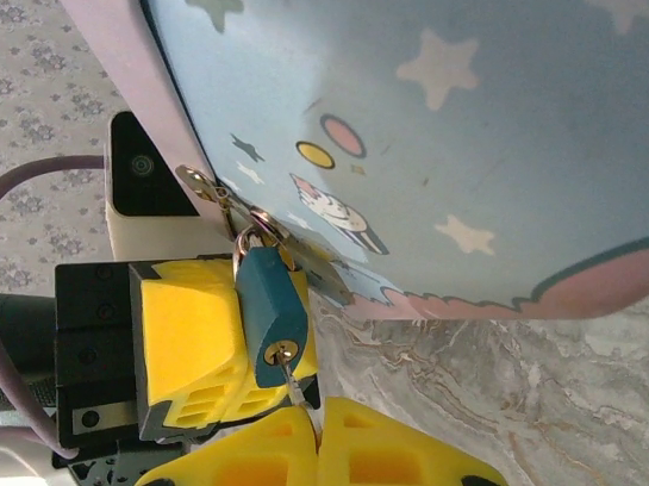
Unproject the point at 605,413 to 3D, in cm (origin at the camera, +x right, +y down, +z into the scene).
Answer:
(9.4, 5.7, 15.6)

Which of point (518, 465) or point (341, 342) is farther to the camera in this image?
point (341, 342)

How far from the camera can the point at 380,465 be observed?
7.2 cm

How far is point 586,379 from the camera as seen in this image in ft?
0.535

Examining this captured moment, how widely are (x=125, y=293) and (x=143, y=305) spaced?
0.055 m

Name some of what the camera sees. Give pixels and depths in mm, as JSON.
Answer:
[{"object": "small teal metal padlock", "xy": [273, 304], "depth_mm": 101}, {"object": "thin silvery key", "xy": [297, 387], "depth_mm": 111}]

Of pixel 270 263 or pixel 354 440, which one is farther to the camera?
pixel 270 263

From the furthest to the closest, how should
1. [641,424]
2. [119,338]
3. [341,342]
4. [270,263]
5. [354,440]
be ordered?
[341,342], [119,338], [641,424], [270,263], [354,440]

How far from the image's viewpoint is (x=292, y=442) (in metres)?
0.073

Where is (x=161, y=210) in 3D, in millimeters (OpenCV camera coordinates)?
(-67, -14, 190)

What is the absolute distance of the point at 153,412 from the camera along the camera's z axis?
125mm

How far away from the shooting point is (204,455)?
6.9cm

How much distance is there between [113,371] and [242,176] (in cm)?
11.4

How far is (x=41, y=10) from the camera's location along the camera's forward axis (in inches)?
28.68

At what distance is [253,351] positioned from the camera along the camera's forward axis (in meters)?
0.109

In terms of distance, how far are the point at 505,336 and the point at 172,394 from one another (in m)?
0.141

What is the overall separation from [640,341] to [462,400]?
3.40 inches

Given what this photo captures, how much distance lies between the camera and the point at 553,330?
0.584ft
